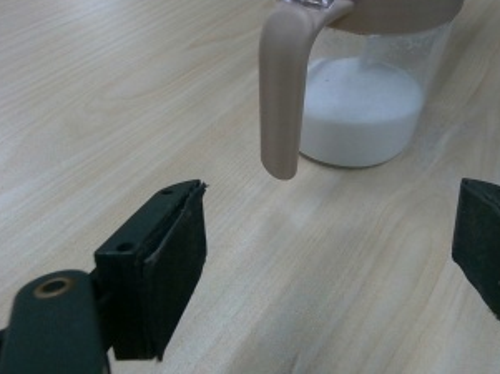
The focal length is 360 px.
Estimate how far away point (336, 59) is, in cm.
14.6
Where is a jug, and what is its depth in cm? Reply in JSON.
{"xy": [344, 80], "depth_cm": 15.3}
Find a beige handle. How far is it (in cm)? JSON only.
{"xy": [296, 22], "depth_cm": 11.3}
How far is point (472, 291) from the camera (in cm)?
15.0
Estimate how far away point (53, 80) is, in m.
0.231
